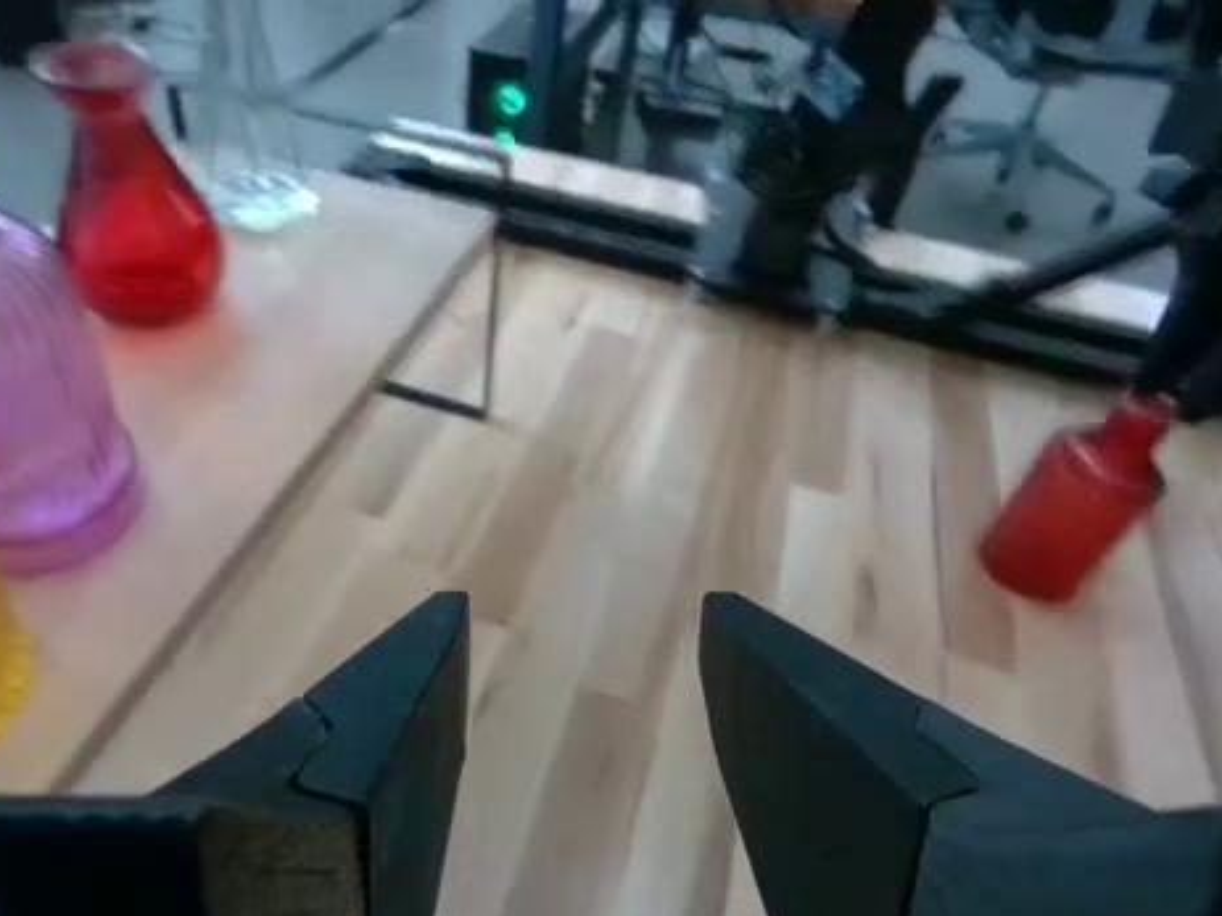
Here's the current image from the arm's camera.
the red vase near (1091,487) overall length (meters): 0.13
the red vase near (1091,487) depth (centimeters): 45
